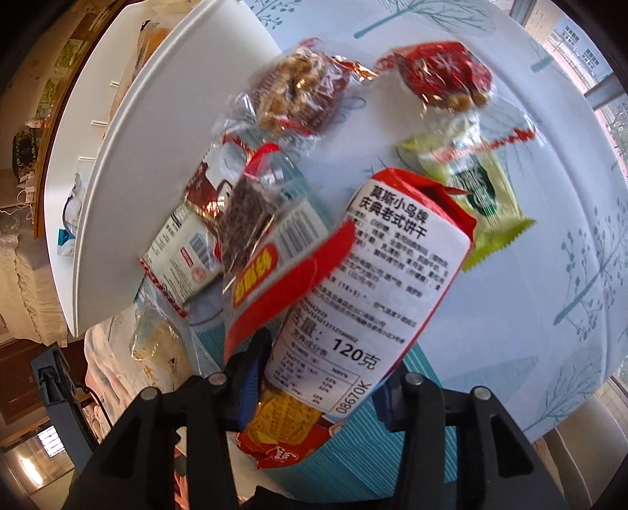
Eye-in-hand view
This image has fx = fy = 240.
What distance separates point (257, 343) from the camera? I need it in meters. ~0.094 meters
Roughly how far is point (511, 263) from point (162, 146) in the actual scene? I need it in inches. ~7.6 inches
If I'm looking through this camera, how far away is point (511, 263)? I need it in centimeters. ~10.0 centimeters
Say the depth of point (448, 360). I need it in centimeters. ~12.1 centimeters
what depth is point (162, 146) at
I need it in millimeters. ~90 millimeters
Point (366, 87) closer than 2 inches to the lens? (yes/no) no
